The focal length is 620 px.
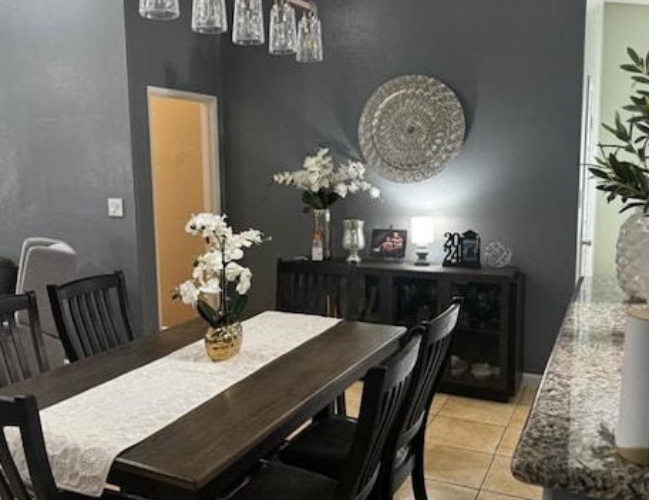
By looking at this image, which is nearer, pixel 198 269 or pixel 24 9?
pixel 198 269

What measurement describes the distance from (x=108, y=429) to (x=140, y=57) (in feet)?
9.29

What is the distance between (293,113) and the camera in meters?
4.22

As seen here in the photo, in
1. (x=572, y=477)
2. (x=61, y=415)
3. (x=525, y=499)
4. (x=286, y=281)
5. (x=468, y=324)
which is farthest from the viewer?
(x=468, y=324)

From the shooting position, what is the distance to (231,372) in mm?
1966

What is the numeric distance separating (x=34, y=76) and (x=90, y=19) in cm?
59

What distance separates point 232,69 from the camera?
4.40 metres

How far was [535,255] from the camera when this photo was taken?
3.71 meters

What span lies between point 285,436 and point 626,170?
1027 mm

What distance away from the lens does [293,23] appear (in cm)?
230

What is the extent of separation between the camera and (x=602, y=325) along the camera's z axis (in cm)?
174

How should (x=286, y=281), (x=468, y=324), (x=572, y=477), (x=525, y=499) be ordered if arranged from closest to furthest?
(x=572, y=477), (x=525, y=499), (x=286, y=281), (x=468, y=324)

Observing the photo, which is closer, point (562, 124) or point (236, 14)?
point (236, 14)

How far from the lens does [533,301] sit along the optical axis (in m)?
3.74

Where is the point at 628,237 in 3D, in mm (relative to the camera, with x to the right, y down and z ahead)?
(897, -37, 1927)

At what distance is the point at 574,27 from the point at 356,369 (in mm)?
2372

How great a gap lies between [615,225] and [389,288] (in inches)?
72.6

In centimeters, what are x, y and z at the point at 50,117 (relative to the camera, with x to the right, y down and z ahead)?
(-179, -86, 395)

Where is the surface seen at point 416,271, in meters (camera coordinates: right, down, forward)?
(0.52, 0.12, 3.65)

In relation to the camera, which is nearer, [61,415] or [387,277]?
[61,415]

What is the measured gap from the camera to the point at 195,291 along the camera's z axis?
1.98 m

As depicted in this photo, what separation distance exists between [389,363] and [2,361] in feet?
4.67

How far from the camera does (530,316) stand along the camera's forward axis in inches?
148
